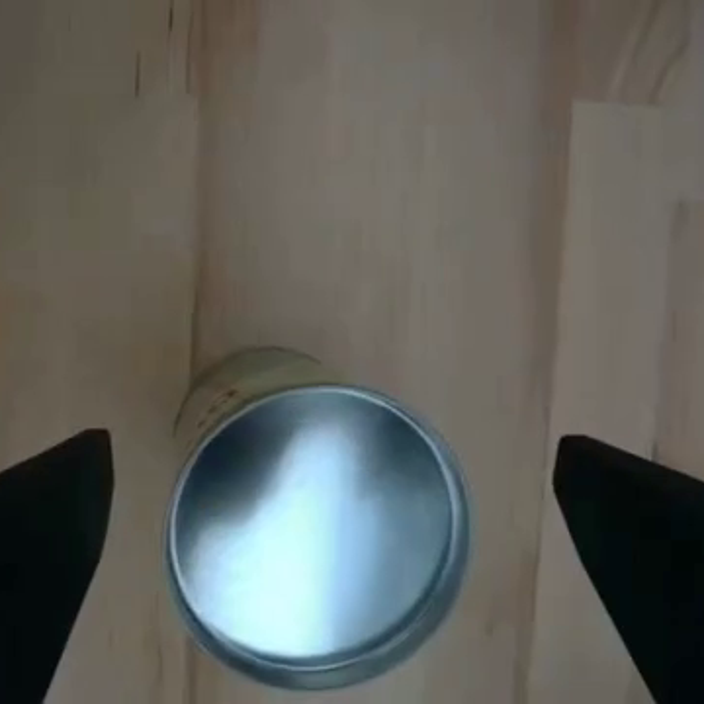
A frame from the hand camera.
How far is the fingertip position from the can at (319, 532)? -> 2.7 cm
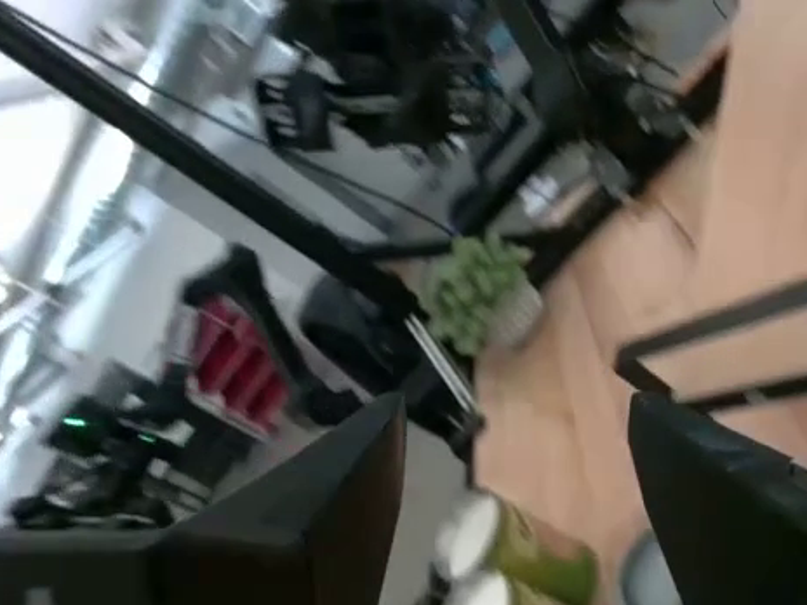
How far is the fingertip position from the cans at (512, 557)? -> 29.3 cm
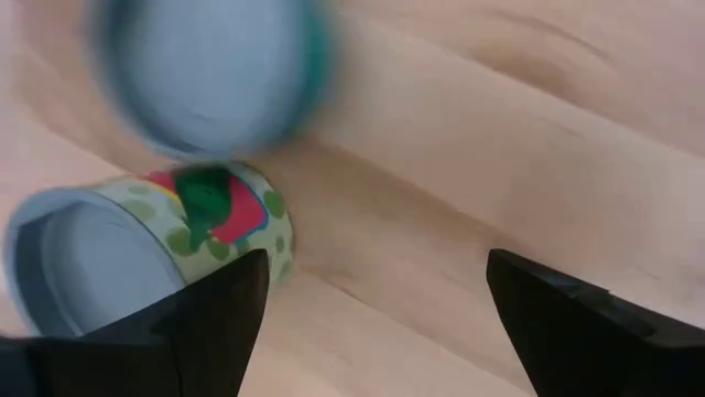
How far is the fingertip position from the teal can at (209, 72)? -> 7.5 cm
